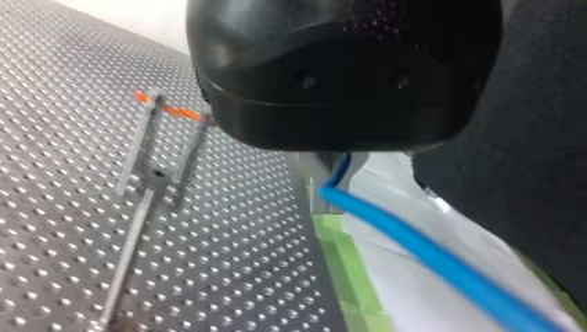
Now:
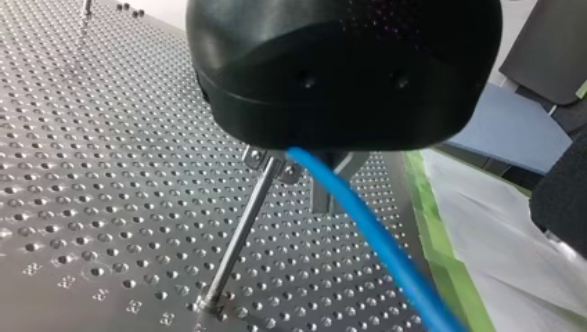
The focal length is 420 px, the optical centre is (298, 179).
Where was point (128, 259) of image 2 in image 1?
[11, 294]
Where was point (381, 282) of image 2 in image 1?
[277, 269]
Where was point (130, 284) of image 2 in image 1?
[18, 322]
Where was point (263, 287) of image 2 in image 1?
[161, 298]
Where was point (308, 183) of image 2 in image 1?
[203, 174]
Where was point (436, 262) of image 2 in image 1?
[327, 238]
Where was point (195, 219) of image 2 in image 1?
[82, 235]
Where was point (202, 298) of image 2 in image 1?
[98, 323]
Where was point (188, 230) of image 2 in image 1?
[76, 249]
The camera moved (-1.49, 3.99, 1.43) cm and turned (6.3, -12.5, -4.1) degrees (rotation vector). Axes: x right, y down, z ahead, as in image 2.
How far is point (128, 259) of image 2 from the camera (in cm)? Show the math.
Same point in image 1: (11, 294)
Lens distortion: small
Corrected for the turn = (11, 294) rotated by (-6.3, 12.5, 4.1) degrees = (115, 313)
Shift in y = 313 - 259 = 54 px
Pixels from centre = 313 - 179 = 134 px
Depth = (focal length × move down - pixels from centre × move ahead) / shift = (420 × 3.99 - 134 × 1.43) / 54 = (1675.8 - 191.62) / 54 = 1484.18 / 54 = 27.5 cm
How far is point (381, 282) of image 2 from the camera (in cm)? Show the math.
Same point in image 1: (277, 269)
Lens distortion: small
Corrected for the turn = (277, 269) rotated by (-6.3, 12.5, 4.1) degrees = (362, 322)
Shift in y = 322 - 282 = 40 px
Pixels from centre = 322 - 179 = 143 px
Depth = (focal length × move down - pixels from centre × move ahead) / shift = (420 × 3.99 - 143 × 1.43) / 40 = (1675.8 - 204.49) / 40 = 1471.31 / 40 = 36.8 cm
